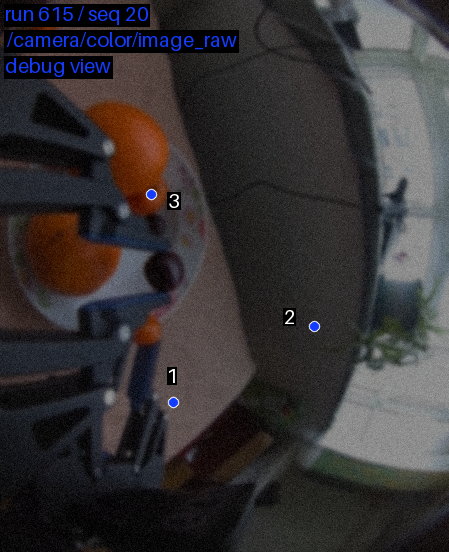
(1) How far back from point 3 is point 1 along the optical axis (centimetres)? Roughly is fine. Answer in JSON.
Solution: {"value_cm": 9}
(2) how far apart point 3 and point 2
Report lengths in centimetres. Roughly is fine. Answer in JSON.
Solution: {"value_cm": 42}
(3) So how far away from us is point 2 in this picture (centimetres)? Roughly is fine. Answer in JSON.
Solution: {"value_cm": 42}
